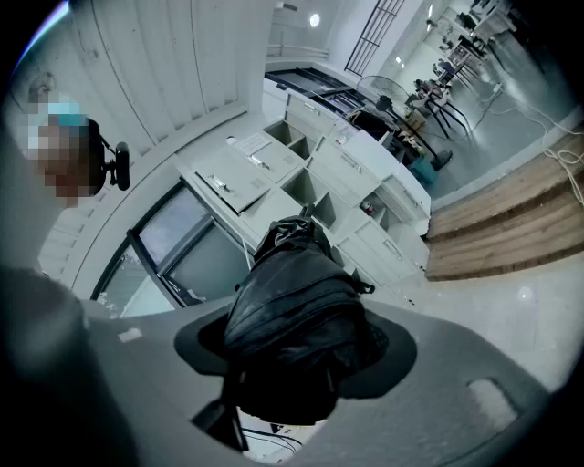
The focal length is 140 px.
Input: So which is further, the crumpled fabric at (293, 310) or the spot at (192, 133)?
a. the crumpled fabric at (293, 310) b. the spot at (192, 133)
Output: b
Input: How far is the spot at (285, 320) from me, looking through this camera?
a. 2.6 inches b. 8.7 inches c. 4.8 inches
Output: a
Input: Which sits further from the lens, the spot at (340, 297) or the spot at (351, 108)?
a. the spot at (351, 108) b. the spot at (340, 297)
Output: a
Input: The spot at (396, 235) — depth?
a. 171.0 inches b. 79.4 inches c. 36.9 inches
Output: c
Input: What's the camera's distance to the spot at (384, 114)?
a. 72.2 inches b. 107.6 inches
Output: a
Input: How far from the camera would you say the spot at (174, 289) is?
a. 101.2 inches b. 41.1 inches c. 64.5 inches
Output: b
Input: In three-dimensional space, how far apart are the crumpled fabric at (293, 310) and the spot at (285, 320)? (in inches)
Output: 0.3 inches
